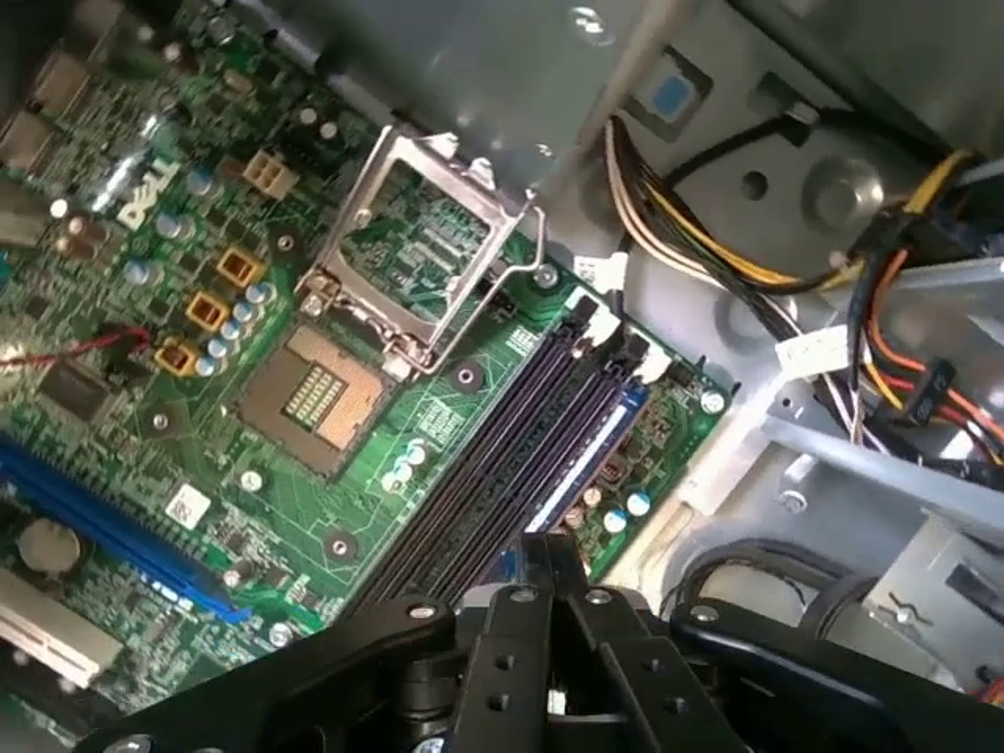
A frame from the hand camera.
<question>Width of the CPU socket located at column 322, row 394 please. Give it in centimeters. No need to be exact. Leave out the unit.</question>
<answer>4</answer>
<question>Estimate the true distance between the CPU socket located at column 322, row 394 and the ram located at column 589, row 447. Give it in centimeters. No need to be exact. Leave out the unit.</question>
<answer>9</answer>
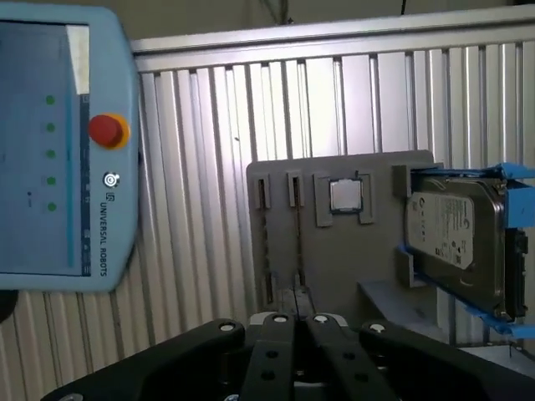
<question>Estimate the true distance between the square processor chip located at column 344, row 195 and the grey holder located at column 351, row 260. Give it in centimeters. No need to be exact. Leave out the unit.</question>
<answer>8</answer>
